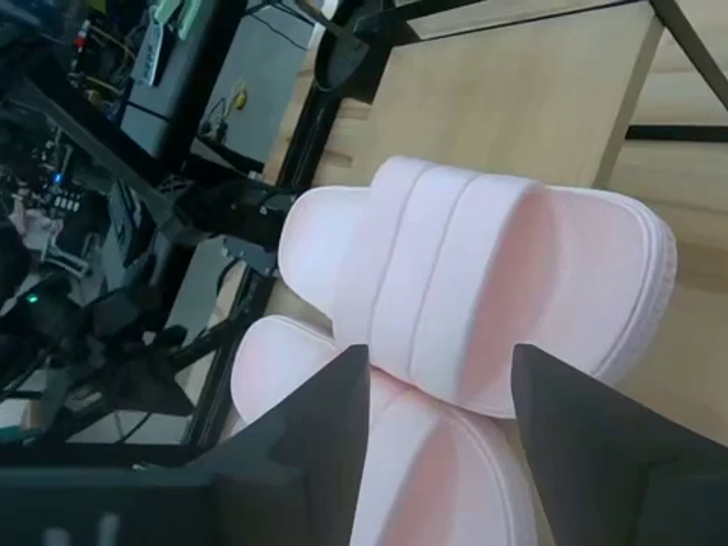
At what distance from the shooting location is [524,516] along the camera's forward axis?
176 mm

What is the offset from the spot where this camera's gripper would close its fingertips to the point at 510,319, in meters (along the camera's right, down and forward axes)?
(0.037, -0.002, 0.075)

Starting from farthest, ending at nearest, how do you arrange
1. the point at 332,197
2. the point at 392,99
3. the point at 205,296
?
the point at 205,296, the point at 392,99, the point at 332,197

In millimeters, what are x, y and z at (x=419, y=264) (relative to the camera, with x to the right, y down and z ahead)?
(23, -3, 197)

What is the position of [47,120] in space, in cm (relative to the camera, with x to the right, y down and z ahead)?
(-36.9, -17.9, 59.8)

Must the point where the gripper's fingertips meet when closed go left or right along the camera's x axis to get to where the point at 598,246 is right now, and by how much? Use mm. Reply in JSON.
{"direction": "right", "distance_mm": 64}

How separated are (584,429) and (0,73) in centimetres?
69.1

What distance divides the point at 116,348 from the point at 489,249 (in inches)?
18.17

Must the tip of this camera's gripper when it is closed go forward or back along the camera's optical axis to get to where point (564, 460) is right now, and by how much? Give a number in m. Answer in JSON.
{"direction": "back", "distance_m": 0.030}

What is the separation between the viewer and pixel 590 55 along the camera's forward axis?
0.219 m

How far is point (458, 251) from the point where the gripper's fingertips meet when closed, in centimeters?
8.5

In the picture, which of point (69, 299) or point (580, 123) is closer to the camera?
point (580, 123)

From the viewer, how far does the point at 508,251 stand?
179 mm

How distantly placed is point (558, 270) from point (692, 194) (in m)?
0.196

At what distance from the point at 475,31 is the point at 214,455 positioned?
0.293 meters

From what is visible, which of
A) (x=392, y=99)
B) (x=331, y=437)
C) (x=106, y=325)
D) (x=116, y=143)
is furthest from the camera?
(x=116, y=143)

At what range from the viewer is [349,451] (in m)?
0.081

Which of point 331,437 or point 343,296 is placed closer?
point 331,437

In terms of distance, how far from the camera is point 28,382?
49.5cm

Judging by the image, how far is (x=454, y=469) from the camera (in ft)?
0.640

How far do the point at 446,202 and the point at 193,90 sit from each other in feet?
2.761

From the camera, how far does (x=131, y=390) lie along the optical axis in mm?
521

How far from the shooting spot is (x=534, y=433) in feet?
0.295

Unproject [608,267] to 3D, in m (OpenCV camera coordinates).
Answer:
(0.083, -0.002, 0.161)

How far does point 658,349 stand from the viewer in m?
0.298

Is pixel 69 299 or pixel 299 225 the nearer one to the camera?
pixel 299 225

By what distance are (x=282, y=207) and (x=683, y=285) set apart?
534 mm
